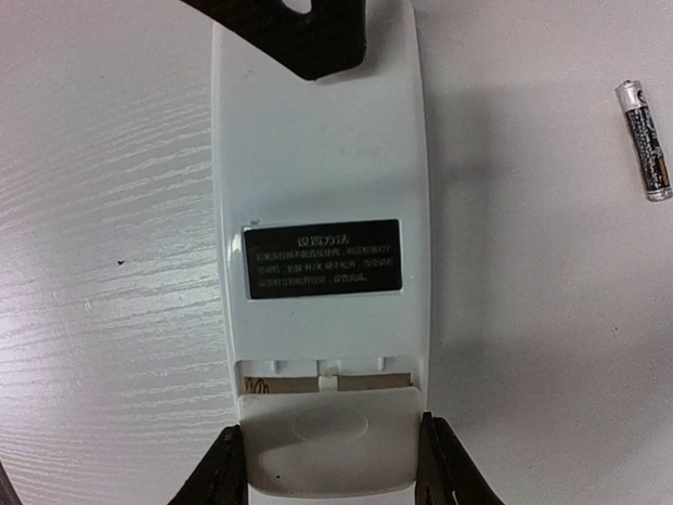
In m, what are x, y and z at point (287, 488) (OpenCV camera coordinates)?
(-0.013, 0.062, 0.084)

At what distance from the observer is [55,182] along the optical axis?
109 millimetres

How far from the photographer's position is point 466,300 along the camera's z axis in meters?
0.106

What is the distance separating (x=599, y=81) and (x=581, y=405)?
0.116 metres

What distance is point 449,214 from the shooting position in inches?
4.12

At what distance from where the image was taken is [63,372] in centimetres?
11.4

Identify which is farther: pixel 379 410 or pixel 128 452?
pixel 128 452

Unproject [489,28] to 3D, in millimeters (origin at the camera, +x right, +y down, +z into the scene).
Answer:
(50, -73, 100)

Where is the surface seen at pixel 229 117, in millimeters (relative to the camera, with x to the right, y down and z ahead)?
(-26, -34, 86)

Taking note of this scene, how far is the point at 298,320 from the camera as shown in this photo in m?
0.090

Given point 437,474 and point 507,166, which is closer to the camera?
point 437,474

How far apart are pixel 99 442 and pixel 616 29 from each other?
260 mm

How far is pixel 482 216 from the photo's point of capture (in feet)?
0.343

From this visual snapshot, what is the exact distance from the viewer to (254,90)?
0.085 m

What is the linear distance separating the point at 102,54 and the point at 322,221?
107 millimetres

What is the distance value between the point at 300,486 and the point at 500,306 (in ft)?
0.254

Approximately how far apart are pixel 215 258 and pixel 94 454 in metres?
0.105

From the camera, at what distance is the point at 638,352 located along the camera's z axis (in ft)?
0.345

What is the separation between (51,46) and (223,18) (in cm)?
11.2

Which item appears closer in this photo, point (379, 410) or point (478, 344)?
point (379, 410)

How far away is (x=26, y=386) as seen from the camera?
0.116 meters
